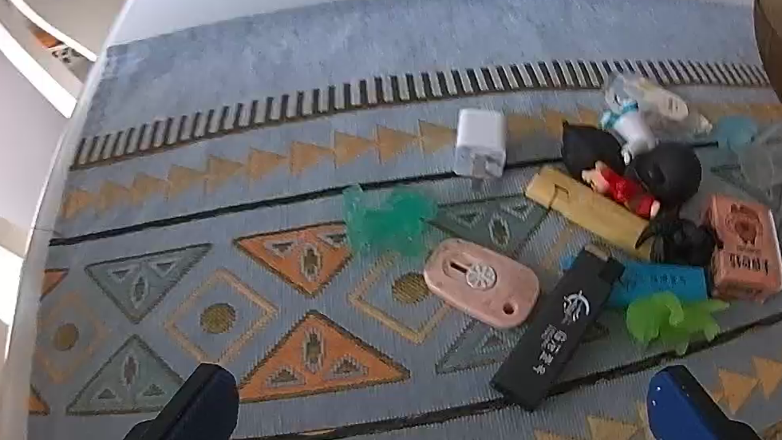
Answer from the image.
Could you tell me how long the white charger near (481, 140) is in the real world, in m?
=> 0.039 m
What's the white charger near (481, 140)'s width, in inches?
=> 1.1 in
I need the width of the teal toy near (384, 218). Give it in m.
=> 0.042 m
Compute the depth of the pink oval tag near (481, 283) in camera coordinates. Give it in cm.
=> 23.0 cm
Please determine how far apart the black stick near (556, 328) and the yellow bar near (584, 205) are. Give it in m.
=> 0.076 m
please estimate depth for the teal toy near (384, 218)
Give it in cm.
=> 24.0 cm
